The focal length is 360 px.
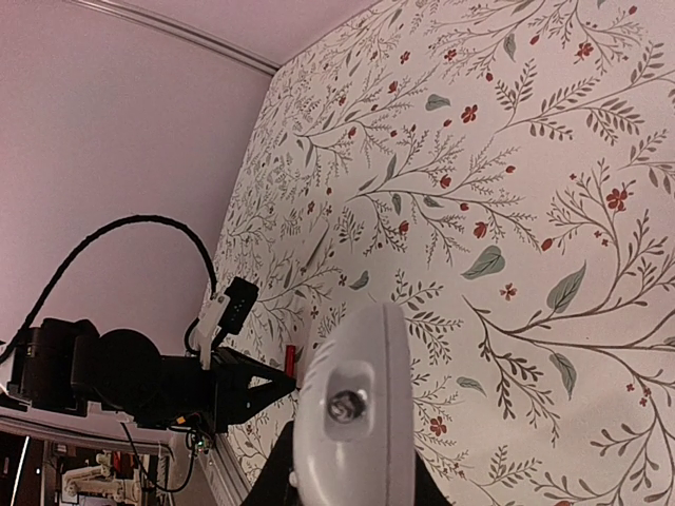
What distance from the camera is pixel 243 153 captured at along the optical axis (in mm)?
822

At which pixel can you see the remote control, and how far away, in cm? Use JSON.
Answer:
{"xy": [353, 406], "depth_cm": 5.0}

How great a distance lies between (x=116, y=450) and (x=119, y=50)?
983mm

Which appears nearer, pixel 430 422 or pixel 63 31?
pixel 430 422

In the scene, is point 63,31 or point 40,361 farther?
point 63,31

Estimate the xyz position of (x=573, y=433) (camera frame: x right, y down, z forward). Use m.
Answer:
(0.124, 0.097, 0.146)

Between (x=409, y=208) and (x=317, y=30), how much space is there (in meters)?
0.506

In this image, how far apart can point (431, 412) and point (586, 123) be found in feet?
0.711

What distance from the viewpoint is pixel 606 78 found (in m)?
0.166

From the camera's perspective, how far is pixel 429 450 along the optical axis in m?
0.218

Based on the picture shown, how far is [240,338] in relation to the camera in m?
0.537

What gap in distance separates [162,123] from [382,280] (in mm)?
675

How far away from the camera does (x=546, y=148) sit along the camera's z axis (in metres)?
0.201

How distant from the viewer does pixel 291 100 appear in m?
0.616

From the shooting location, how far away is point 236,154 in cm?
81.4

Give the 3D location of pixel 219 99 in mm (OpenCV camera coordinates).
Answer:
(-284, -362, 774)

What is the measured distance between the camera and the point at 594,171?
0.170m

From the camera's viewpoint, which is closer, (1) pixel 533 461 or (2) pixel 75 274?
(1) pixel 533 461
